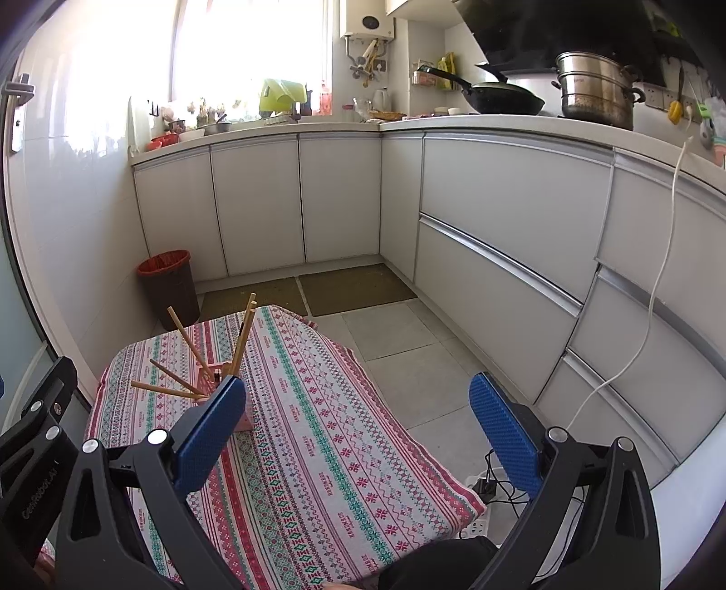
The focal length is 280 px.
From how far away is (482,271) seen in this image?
772 mm

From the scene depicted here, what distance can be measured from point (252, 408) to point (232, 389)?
0.422 metres

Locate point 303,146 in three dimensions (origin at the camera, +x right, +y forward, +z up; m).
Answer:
(-0.247, 1.117, 0.696)

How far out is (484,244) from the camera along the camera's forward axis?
742 mm

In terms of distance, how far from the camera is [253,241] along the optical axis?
1268 millimetres

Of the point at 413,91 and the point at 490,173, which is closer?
the point at 490,173

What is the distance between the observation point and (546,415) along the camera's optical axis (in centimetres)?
57.1

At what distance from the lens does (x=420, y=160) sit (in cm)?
95.0

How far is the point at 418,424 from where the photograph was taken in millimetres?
709

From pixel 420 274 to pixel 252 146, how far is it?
929 millimetres

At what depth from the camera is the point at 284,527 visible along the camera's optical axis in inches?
10.64

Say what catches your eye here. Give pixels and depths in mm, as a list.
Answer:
- holder [222, 390]: 86 mm
- chopsticks [243, 336]: 381 mm
- striped cloth [318, 431]: 417 mm

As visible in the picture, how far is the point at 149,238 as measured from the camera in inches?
41.49

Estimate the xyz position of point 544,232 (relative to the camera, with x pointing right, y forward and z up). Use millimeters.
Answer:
(425, 525, 155)

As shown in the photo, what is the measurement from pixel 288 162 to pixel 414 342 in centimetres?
94.6

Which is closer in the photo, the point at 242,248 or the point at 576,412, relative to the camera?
the point at 576,412

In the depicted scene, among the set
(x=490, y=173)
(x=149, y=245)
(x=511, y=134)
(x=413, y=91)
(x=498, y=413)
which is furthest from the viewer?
(x=413, y=91)

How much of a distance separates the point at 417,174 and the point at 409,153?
0.106m
